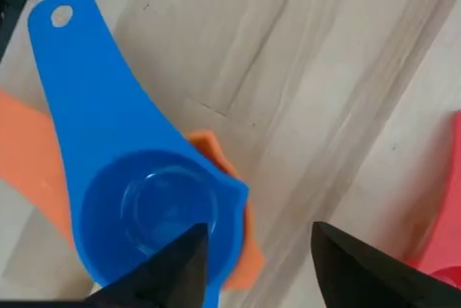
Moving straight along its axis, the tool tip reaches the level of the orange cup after 1.4 inches.
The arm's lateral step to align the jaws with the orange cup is 4.0 inches left.
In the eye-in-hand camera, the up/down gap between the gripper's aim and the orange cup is 0.9 inches up.
